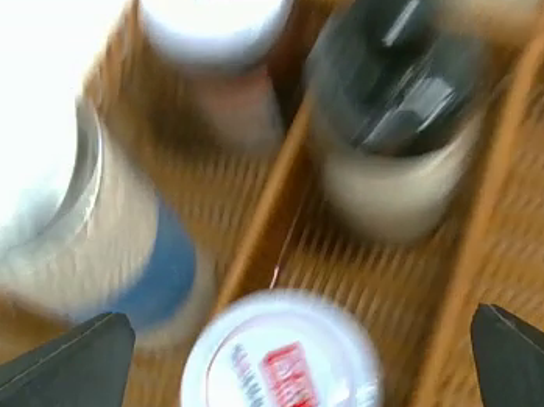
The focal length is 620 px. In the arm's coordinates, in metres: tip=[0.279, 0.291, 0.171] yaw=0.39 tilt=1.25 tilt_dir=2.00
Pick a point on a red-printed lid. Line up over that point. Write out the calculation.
Red-printed lid: pixel (281, 378)
Going straight down, the gripper lands at: (322, 358)
Offset right in the image ≈ -0.013 m
Offset up in the image ≈ -0.005 m
Image right, in the arm's axes = (cos(yaw), sin(yaw)) = (cos(0.39), sin(0.39)) = (0.925, 0.380)
Image up, in the arm's axes = (-sin(yaw), cos(yaw)) = (-0.380, 0.925)
Move = offset right · image right + offset up · image up = -0.013 · (0.925, 0.380) + (-0.005) · (-0.380, 0.925) = (-0.010, -0.010) m
Target = tip + move = (0.279, 0.291) + (-0.010, -0.010) = (0.269, 0.281) m
Length of the move = √((-0.010)² + (-0.010)²) = 0.014 m
Already lined up (within 0.02 m)? 0.014 < 0.02, so yes
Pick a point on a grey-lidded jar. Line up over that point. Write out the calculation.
Grey-lidded jar: pixel (396, 81)
Going straight down, the gripper lands at: (322, 358)
Offset right in the image ≈ 0.028 m
Offset up in the image ≈ 0.083 m
Image right, in the arm's axes = (cos(yaw), sin(yaw)) = (cos(0.39), sin(0.39)) = (0.925, 0.380)
Image up, in the arm's axes = (-sin(yaw), cos(yaw)) = (-0.380, 0.925)
Move = offset right · image right + offset up · image up = 0.028 · (0.925, 0.380) + 0.083 · (-0.380, 0.925) = (-0.006, 0.087) m
Target = tip + move = (0.279, 0.291) + (-0.006, 0.087) = (0.273, 0.378) m
Length of the move = √((-0.006)² + 0.087²) = 0.087 m
Already lined up (within 0.02 m)? 0.087 ≥ 0.02, so no
